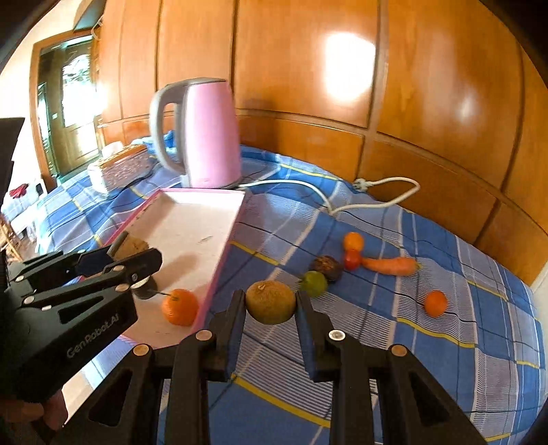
What's the camera depth reading for the brownish-green round fruit at (270, 302)?
Answer: The depth of the brownish-green round fruit at (270, 302) is 106 millimetres.
Estimate depth: the spot at (180, 275).
Answer: The estimated depth of the spot at (180, 275) from the camera is 253 millimetres.
Tell me the distance between the spot at (395, 207) and the brownish-green round fruit at (270, 302).
Answer: As the crow flies, the spot at (395, 207) to the brownish-green round fruit at (270, 302) is 430 millimetres.
